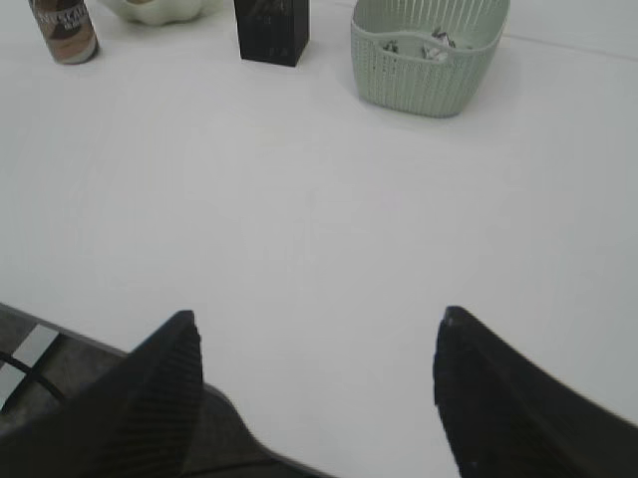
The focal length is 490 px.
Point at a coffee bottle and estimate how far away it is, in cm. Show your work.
Pixel: (63, 30)
Edges: (43, 36), (89, 19)
Size in the image = √((89 - 43)² + (36 - 19)²) = 49 px
Actual size ≈ 5.6 cm
Distance = focal length × actual size / size in the image = 490 × 5.6 / 49 = 56.0 cm
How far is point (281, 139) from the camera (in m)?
0.518
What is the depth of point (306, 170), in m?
0.487
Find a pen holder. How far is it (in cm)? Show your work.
Pixel: (272, 30)
Edges: (237, 33), (309, 33)
Size in the image = 309 - 237 = 72 px
Actual size ≈ 9.2 cm
Distance = focal length × actual size / size in the image = 490 × 9.2 / 72 = 62.6 cm
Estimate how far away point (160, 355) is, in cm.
9.3
